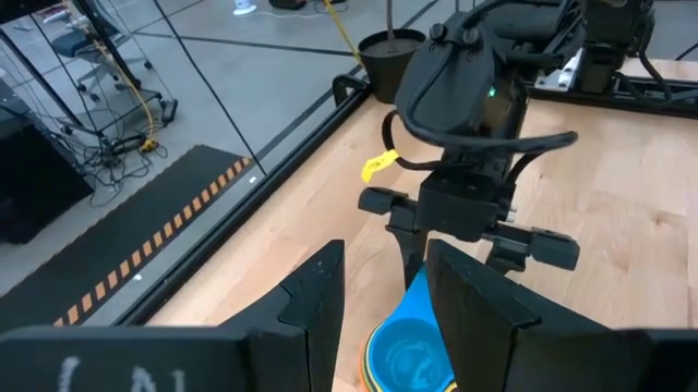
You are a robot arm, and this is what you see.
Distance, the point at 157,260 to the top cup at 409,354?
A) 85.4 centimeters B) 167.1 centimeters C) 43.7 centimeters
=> B
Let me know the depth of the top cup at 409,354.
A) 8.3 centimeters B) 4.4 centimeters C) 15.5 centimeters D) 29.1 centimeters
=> D
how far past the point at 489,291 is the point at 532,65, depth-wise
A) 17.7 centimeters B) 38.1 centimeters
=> A
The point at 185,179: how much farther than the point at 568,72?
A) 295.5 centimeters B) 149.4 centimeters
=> B
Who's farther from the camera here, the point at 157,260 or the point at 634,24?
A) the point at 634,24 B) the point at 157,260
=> B
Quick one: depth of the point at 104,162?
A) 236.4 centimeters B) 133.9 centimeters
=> A
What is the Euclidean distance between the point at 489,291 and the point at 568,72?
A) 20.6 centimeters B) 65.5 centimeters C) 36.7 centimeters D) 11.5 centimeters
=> B
